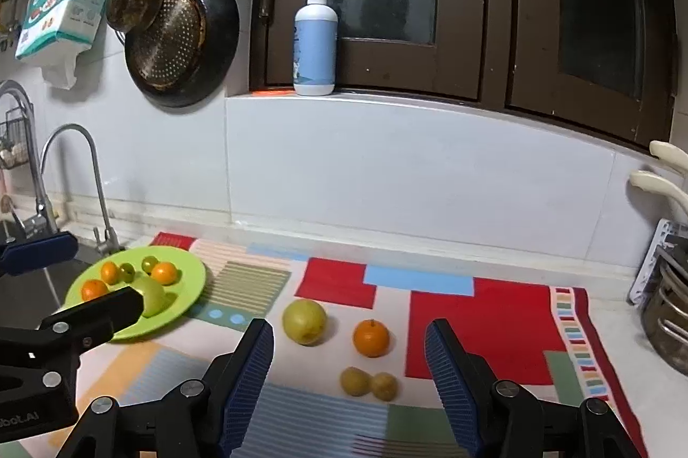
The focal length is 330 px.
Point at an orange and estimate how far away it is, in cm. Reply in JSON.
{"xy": [372, 339], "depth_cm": 32.7}
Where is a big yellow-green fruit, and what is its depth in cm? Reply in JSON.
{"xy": [304, 317], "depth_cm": 33.3}
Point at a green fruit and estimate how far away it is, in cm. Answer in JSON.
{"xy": [154, 296], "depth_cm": 33.9}
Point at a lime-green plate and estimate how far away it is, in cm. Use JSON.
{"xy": [183, 293], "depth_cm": 38.9}
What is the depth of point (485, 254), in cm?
45.6
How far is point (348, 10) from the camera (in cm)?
41.9
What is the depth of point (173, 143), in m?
0.482
